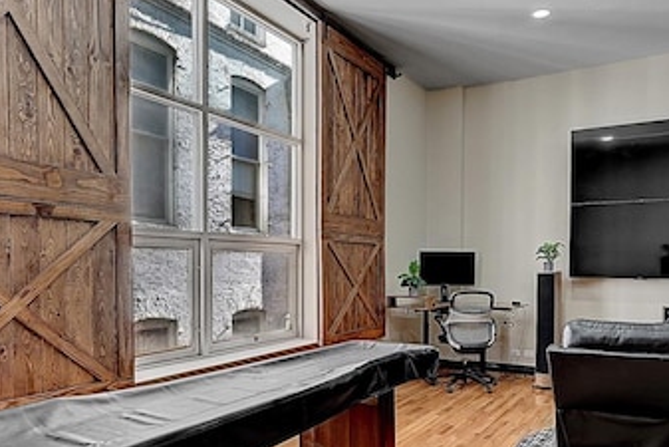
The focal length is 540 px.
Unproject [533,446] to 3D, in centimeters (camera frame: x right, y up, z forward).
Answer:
(132, -148, 336)

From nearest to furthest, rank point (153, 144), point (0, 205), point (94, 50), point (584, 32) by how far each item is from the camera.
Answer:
point (0, 205) → point (94, 50) → point (153, 144) → point (584, 32)

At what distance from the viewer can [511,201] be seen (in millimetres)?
6033

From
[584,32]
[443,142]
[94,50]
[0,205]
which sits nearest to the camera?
[0,205]

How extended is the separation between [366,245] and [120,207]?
277 centimetres

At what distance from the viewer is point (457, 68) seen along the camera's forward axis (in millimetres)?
5849

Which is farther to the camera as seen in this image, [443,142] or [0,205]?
[443,142]

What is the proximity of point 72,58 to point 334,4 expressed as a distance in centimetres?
234

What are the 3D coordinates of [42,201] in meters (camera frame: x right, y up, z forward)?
(-1.35, 0.08, 2.67)

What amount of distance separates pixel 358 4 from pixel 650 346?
3.38 meters

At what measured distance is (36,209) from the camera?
2650mm

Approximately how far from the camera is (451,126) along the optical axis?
6478mm

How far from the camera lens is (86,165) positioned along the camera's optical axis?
290cm

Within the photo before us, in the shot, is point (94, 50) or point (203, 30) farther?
point (203, 30)

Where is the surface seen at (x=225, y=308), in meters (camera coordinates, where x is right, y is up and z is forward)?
(-0.79, -0.65, 4.05)

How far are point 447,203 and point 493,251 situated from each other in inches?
31.8

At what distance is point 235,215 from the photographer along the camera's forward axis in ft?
13.7

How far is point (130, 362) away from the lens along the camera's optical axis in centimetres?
301

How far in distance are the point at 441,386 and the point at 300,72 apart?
322 cm

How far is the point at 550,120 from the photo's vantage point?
5848mm

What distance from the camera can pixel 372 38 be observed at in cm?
523

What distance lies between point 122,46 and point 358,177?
8.57 feet

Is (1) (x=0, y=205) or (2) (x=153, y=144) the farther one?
(2) (x=153, y=144)
